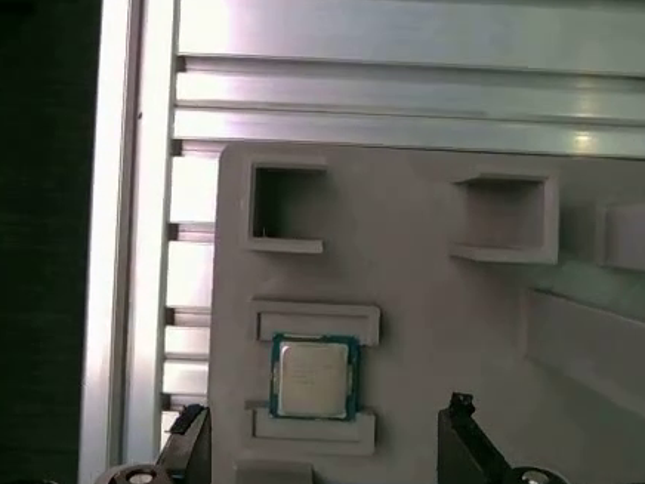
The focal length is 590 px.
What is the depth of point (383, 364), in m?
0.270
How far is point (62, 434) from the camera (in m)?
1.122
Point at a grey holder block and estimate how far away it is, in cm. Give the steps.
Location: (272, 316)
Edge pixels: (252, 320), (380, 325)
Span in the image = √((380 − 252)² + (325 − 320)²) = 128 px
True span ≈ 5.6 cm
Depth = focal length × true span / span in the image = 590 × 5.6 / 128 = 25.8 cm
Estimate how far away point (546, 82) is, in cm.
28.2
